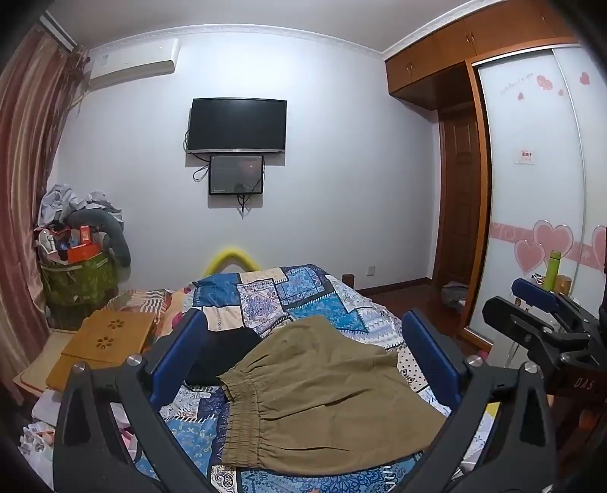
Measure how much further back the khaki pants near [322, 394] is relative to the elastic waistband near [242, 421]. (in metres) With the elastic waistband near [242, 421] set to zero depth, the khaki pants near [322, 394] sits at 0.07 meters.
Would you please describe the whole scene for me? This looks like a bedroom, with a khaki garment laid out on a bed covered by a blue and white patchwork-patterned cover. Dark screens and an air conditioner are mounted on the pale wall, with a curtain on the left and a wardrobe decorated with hearts on the right. Black and blue gripper arms reach in from the lower part of the view.
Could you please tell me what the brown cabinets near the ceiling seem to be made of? The brown cabinets near the ceiling seem to be made of wood.
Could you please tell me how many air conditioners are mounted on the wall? There is one air conditioner mounted on the wall.
